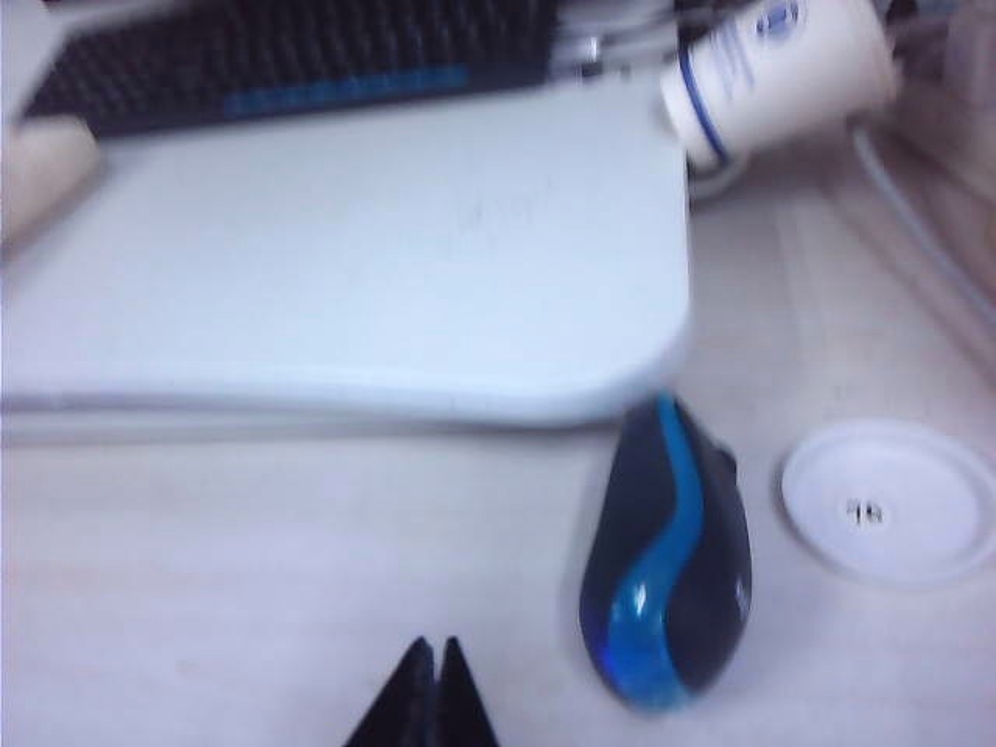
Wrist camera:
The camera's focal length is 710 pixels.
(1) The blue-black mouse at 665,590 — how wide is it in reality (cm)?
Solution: About 4 cm
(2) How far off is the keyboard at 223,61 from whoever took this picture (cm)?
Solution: About 55 cm
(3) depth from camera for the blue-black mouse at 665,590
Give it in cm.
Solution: About 18 cm
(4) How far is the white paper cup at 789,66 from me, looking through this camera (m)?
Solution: About 0.31 m
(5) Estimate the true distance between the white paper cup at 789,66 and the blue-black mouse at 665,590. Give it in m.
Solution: About 0.25 m
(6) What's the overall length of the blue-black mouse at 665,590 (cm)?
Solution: About 8 cm
